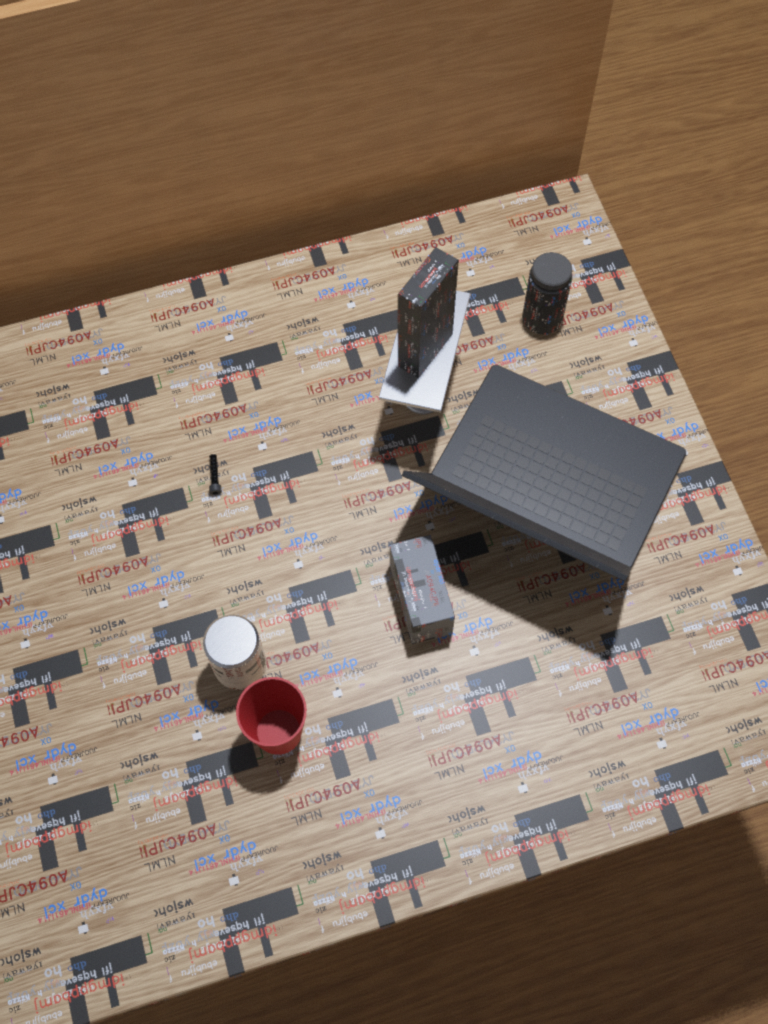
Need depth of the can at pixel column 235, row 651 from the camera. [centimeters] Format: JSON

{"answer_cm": 162}

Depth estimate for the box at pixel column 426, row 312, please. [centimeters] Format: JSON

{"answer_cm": 160}

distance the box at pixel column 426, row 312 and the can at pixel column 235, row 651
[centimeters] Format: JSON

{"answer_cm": 50}

